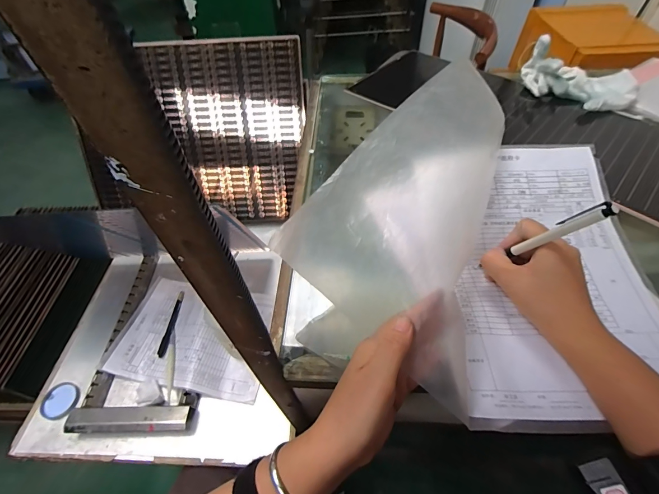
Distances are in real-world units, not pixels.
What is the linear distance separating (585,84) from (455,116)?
1.280 feet

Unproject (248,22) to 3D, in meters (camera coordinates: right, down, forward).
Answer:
(-0.446, -1.239, 1.835)

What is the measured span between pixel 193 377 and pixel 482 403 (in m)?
0.484

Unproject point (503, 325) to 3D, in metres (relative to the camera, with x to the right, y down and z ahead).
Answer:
(0.166, 0.074, 0.318)

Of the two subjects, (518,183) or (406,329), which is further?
(518,183)

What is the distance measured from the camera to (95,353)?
2.024 feet

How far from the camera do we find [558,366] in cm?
29.6

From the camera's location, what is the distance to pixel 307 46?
1.811m

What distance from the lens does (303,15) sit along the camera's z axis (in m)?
1.699

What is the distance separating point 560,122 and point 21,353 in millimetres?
1218

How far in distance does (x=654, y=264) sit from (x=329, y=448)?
2.080ft

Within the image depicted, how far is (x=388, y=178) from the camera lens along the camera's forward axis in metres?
0.299

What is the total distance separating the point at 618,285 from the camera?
1.106 feet

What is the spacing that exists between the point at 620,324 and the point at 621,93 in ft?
1.405

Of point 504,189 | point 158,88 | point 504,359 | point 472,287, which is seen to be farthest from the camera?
point 158,88

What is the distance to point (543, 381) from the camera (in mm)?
288

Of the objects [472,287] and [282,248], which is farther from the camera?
[472,287]

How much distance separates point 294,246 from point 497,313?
0.686ft

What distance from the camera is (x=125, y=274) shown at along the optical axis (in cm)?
71.1

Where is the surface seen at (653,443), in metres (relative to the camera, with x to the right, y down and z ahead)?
(0.223, 0.135, 0.229)

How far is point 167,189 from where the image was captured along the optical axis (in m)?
0.122

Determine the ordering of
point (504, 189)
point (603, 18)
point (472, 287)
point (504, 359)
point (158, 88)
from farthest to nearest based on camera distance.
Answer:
point (603, 18)
point (158, 88)
point (504, 189)
point (472, 287)
point (504, 359)

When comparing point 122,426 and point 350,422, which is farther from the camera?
point 122,426
